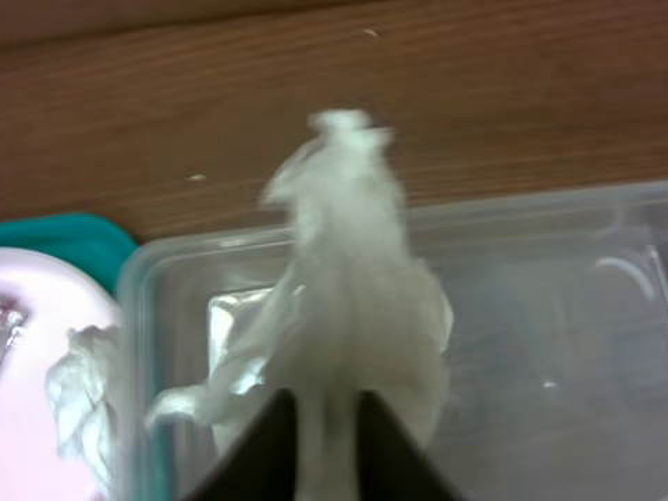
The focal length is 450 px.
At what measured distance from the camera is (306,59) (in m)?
0.33

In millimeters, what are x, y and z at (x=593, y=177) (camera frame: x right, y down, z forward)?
(177, -50, 310)

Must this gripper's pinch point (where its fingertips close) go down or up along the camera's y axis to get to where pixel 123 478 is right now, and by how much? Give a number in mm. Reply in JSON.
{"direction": "down", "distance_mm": 92}

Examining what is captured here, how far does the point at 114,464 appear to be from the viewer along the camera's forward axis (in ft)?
0.82

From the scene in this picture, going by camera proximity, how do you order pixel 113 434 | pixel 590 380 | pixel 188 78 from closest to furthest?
pixel 113 434
pixel 590 380
pixel 188 78

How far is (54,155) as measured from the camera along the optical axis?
0.31m

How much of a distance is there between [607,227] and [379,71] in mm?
187

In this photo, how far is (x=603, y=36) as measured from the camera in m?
0.33

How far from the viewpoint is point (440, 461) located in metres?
0.27

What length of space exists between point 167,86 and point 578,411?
0.34 metres

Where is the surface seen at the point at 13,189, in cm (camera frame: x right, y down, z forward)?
(-21.9, -4.1, 30.1)

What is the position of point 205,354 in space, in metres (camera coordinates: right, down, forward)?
(-0.079, 0.064, 0.277)

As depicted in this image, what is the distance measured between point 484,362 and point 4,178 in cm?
34.1

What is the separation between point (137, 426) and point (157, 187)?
0.15 m

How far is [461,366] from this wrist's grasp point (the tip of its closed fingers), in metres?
0.20

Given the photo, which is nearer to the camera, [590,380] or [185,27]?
[590,380]

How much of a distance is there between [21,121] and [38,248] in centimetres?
9.8

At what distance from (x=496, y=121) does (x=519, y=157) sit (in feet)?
0.10

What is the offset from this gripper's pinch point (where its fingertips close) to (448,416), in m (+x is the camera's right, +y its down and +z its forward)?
(0.071, 0.065, 0.176)

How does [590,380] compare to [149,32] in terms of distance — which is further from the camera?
[149,32]

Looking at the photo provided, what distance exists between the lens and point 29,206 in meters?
0.30

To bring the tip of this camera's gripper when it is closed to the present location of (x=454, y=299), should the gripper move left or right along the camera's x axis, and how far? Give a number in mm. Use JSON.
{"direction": "right", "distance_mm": 78}

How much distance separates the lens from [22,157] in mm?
307

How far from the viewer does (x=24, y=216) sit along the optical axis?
11.69 inches

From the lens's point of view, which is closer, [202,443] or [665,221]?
[202,443]

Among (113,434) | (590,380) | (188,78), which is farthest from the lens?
(188,78)

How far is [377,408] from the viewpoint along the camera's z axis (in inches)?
3.23
